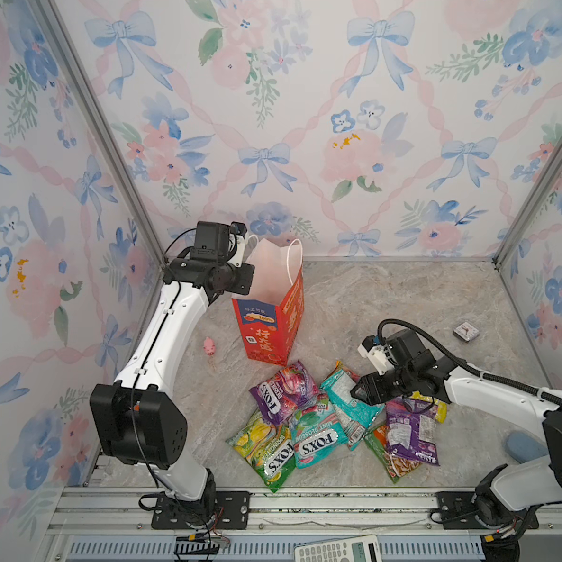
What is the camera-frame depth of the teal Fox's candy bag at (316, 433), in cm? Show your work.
Physical size ~ 12.8 cm
Edge pixels: (291, 444), (341, 422)
Size in pixels = sqrt((341 - 291)**2 + (444 - 422)**2) = 55 px
Focal length ~ 350 px
Distance = focal length * physical size / size in pixels = 350 * 12.8 / 55 = 81.5 cm
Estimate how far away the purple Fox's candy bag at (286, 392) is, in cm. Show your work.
Physical size ~ 11.4 cm
Edge pixels: (274, 373), (299, 412)
Size in pixels = sqrt((299 - 274)**2 + (412 - 373)**2) = 46 px
Distance = focal length * physical size / size in pixels = 350 * 11.4 / 46 = 86.7 cm
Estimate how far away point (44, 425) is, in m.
0.715
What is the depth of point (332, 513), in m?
0.761
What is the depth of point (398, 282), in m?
1.174
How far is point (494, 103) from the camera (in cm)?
87.5
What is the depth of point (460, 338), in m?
1.018
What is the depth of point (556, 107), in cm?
87.5
